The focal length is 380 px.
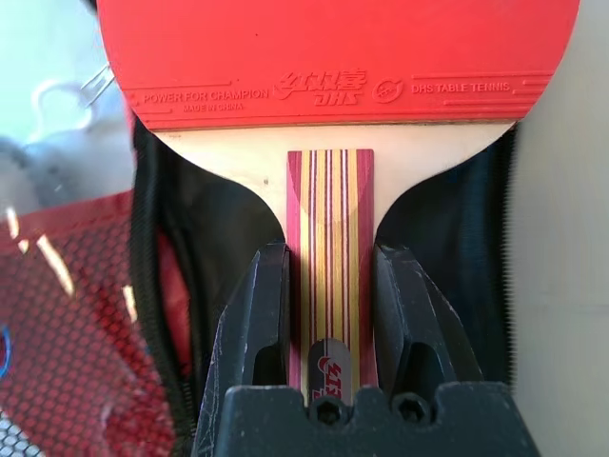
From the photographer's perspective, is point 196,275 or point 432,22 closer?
point 432,22

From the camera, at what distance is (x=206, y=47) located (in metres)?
0.113

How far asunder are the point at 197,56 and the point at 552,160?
0.135m

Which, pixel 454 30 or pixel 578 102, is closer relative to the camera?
pixel 454 30

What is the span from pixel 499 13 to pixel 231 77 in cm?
7.9

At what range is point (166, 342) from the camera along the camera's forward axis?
0.484ft

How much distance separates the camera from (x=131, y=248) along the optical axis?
153 mm

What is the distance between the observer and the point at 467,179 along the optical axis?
0.470ft

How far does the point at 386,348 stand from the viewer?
3.72 inches

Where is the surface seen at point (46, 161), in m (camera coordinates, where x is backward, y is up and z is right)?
(-0.191, 0.035, -0.131)

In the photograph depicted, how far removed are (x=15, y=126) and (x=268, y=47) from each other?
170 mm

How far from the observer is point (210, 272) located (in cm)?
15.4

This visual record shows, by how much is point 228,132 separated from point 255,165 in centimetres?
1.4

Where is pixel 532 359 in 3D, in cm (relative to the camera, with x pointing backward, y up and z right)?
(-13.1, -4.7, 8.3)

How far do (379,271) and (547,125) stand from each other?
0.100m

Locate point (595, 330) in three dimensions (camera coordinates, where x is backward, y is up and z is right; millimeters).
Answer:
(-129, -36, 103)

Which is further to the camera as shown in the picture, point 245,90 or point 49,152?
point 49,152

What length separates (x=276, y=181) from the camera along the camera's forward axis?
11.6 centimetres

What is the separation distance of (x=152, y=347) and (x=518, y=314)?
5.49 inches

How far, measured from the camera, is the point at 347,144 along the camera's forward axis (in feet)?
0.376

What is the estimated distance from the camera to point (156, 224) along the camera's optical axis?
6.18 inches
